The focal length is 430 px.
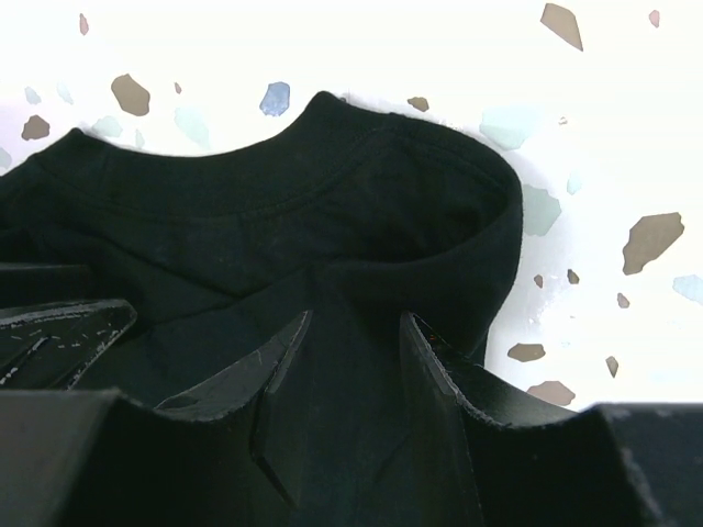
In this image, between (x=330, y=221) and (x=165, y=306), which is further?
(x=165, y=306)

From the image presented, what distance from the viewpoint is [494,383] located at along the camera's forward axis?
85 millimetres

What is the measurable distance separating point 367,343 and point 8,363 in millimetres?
136

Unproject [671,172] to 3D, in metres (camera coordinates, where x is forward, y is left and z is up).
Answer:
(0.143, -0.104, 0.033)

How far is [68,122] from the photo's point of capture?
202 mm

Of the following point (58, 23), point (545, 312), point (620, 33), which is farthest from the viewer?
point (58, 23)

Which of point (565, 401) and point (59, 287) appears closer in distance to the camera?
point (565, 401)

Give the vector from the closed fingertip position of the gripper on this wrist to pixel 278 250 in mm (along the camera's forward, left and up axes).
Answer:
(34, 33, 26)

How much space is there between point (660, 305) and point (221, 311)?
17.6 centimetres

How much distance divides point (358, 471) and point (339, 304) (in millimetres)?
80

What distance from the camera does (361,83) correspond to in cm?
16.2

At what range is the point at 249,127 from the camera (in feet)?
0.59

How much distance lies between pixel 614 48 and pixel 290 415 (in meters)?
0.15

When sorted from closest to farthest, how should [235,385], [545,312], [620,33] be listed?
1. [235,385]
2. [620,33]
3. [545,312]

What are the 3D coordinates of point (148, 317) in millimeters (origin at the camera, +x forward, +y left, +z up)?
(208, 102, -23)

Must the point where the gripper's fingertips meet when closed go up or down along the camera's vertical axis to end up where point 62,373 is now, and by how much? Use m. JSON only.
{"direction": "down", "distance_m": 0.025}

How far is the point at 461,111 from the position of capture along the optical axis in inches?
6.12

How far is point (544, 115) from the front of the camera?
0.15m

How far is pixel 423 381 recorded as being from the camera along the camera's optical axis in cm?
9.6

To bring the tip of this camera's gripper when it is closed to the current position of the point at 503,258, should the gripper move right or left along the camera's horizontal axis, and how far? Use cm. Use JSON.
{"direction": "right", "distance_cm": 5.0}

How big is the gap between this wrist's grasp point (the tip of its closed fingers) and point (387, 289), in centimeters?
2.1

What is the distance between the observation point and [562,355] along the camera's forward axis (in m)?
0.17

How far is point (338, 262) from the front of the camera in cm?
17.4

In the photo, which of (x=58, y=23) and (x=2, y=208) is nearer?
(x=58, y=23)

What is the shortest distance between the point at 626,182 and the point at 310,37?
12.6 cm

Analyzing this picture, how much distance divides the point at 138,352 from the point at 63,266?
5.4cm

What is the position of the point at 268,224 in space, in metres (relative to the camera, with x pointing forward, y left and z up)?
(0.183, 0.039, 0.019)
